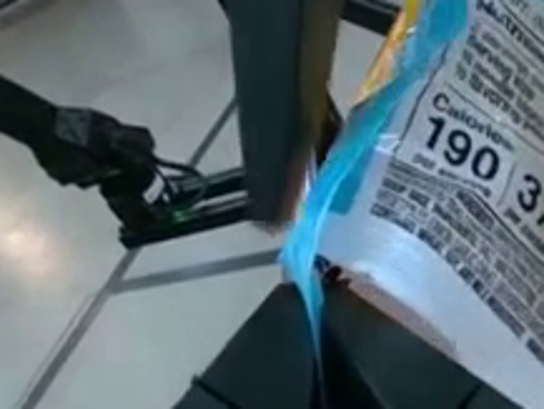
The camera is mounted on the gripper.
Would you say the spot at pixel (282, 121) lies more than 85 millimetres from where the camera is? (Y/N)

Y

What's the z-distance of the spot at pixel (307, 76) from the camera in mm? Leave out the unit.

110

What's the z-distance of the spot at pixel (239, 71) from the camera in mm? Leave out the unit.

109

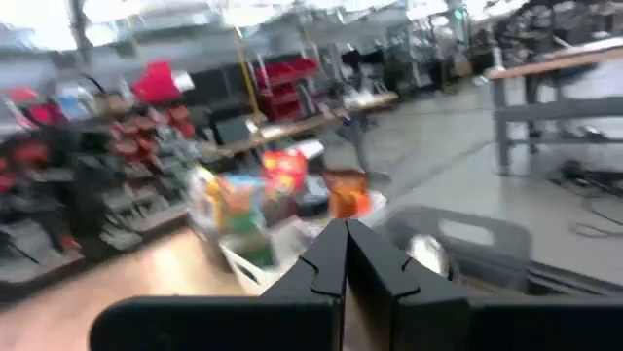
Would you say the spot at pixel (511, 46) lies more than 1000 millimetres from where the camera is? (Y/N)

Y

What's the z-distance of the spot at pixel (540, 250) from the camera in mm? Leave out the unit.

1592

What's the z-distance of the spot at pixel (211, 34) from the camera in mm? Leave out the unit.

4934

